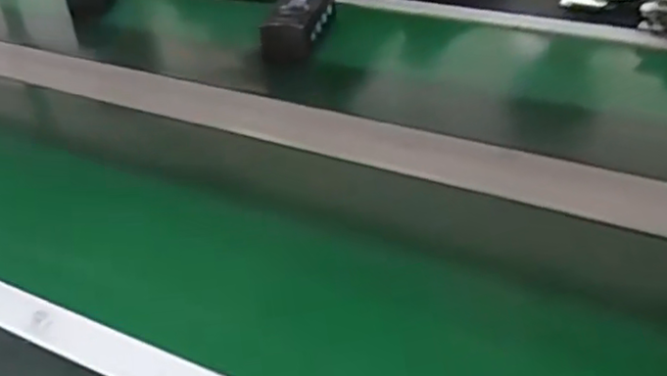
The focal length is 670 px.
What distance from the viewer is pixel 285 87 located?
3.056ft

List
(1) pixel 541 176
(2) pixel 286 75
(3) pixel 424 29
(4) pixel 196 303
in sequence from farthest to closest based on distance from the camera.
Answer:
(3) pixel 424 29, (2) pixel 286 75, (4) pixel 196 303, (1) pixel 541 176

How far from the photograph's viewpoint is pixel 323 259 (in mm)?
789

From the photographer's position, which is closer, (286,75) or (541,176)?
(541,176)

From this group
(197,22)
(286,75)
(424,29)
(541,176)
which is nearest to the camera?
(541,176)

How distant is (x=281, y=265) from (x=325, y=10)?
15.31 inches

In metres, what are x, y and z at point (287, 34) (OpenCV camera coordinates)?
(-0.061, -0.202, 0.891)

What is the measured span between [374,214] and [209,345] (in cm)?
24.5

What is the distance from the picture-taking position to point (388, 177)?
757 mm

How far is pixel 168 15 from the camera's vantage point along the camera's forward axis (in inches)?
56.54

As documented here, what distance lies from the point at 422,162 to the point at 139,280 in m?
0.35

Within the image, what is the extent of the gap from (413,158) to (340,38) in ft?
1.48

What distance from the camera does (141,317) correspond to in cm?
76.6

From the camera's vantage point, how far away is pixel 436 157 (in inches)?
29.26

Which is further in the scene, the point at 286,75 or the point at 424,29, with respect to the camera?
the point at 424,29

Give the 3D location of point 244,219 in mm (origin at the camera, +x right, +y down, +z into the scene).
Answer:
(-106, 38, 798)

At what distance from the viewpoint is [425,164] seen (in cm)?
74.3

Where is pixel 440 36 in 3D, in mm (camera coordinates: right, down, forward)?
(178, -254, 1152)

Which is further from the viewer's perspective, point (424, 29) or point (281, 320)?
point (424, 29)

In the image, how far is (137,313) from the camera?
766 millimetres

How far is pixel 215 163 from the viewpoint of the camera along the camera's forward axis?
0.83 m

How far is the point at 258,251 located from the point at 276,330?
3.77 inches

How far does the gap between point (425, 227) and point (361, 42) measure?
48.7 cm
